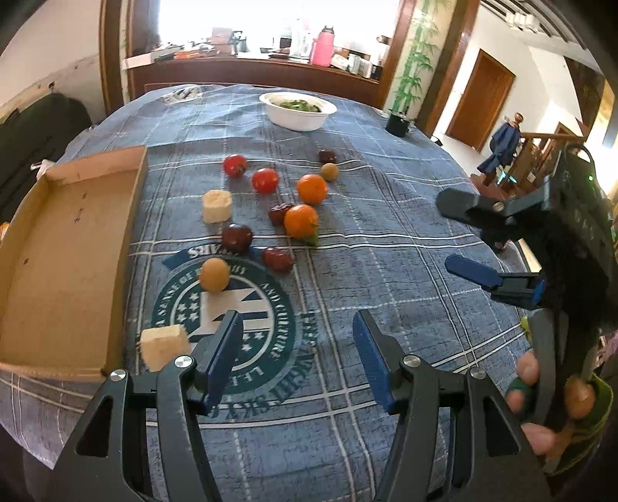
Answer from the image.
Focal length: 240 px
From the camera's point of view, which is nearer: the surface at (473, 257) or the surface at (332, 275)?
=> The surface at (332, 275).
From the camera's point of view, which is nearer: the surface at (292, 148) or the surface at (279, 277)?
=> The surface at (279, 277).
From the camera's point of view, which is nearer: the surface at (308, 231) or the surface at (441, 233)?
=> The surface at (308, 231).
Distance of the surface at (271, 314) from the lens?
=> Approximately 18.8 centimeters.
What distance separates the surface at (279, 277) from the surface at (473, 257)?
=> Approximately 28.1 centimeters.
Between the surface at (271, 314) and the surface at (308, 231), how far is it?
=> Approximately 8.9 centimeters.
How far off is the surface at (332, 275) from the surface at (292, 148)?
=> Approximately 24.0 centimeters.
